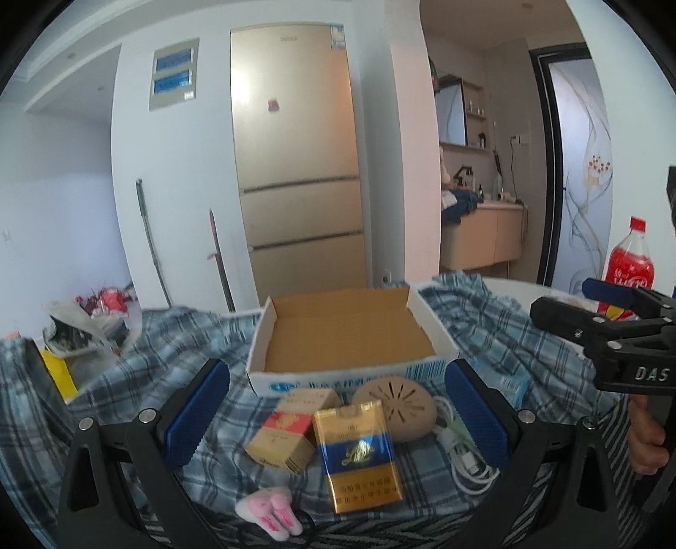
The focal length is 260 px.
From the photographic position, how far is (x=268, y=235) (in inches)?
42.06

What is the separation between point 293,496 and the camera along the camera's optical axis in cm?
15.5

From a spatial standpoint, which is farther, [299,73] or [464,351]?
[299,73]

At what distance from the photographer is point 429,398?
22.4 cm

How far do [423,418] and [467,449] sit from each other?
0.057 meters

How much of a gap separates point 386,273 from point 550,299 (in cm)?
153.5

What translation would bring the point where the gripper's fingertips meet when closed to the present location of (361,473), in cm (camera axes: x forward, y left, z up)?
(2.2, -1.7, -10.2)

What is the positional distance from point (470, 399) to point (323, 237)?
3.580ft

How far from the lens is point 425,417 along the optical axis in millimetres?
202

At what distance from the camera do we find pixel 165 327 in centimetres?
36.5

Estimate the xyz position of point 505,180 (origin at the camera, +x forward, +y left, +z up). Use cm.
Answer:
(171.7, -139.9, 87.9)

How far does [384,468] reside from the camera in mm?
153

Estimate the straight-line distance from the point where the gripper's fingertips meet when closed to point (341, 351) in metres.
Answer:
0.227

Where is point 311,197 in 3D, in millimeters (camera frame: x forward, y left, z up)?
(1055, 112, 373)

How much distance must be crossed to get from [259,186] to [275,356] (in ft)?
2.779

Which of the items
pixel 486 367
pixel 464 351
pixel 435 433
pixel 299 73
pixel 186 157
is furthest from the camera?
pixel 186 157

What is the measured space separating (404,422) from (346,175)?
1.049 m

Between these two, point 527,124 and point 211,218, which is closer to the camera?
point 211,218

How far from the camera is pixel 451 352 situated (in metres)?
0.283

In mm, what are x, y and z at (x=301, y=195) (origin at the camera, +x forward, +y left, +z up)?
(1041, 152, 377)

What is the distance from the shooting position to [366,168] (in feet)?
5.167

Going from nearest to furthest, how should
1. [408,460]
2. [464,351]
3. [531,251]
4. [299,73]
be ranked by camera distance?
1. [408,460]
2. [464,351]
3. [299,73]
4. [531,251]

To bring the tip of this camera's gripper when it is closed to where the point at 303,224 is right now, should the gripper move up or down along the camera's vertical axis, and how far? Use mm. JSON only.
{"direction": "up", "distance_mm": 293}

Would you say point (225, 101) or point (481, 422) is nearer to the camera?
point (481, 422)

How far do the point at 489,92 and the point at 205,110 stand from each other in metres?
2.242

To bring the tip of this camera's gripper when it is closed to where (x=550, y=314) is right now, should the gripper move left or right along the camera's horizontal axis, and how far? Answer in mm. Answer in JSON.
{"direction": "right", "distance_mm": 121}

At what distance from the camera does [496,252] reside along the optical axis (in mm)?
1539
